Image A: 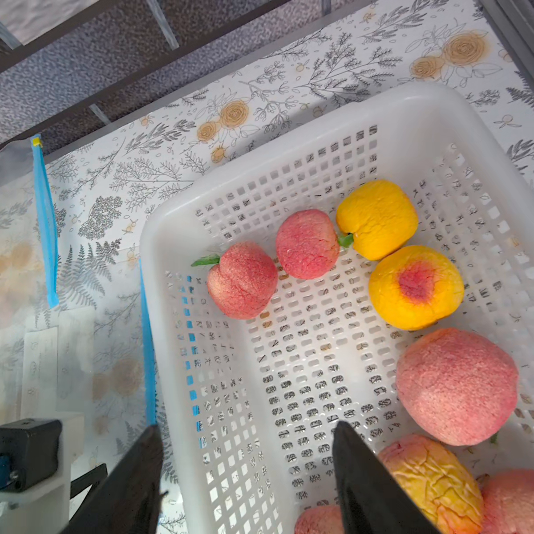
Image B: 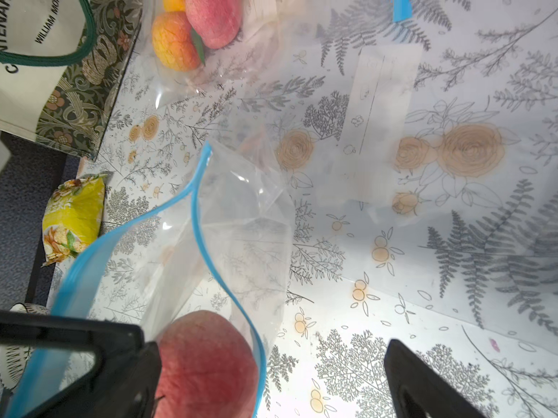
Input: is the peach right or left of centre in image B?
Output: left
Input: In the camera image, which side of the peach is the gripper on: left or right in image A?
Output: left
